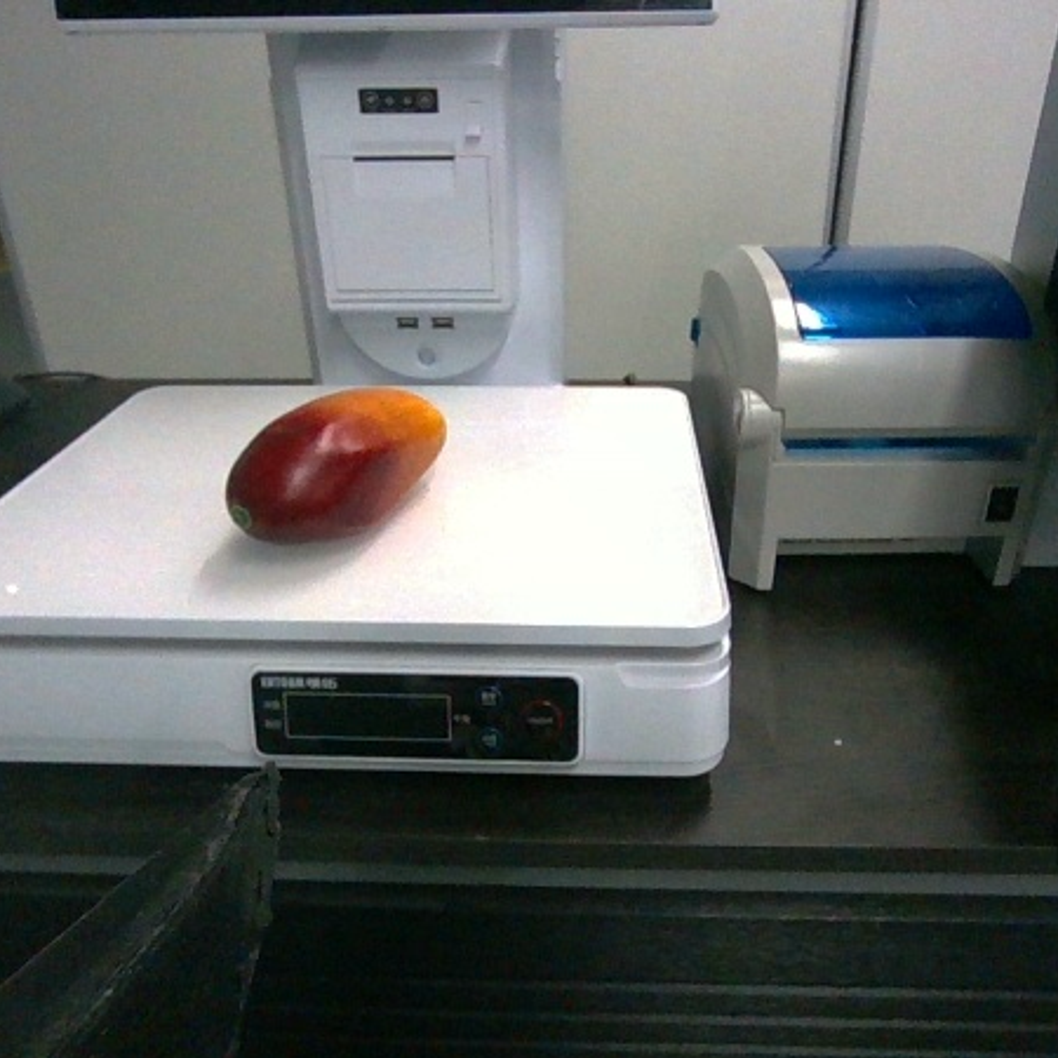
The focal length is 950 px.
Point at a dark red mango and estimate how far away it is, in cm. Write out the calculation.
Pixel: (335, 461)
Edges: (320, 399), (353, 533)
Size in the image = √((353 − 320)² + (533 − 399)²) = 138 px
Physical size ≈ 6.3 cm
Distance = focal length × physical size / size in the image = 950 × 6.3 / 138 = 43.4 cm
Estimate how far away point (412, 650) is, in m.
0.373
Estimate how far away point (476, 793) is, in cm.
41.0
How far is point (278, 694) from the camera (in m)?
0.378
